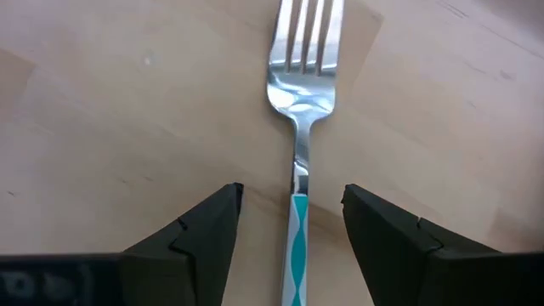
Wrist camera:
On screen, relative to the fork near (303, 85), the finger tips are lower.
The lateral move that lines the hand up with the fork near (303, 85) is 0.3 cm to the right.
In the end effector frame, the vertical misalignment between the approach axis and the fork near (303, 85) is 4.1 cm up.
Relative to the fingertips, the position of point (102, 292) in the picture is lower.
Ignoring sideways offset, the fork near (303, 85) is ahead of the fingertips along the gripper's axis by 2.0 cm.
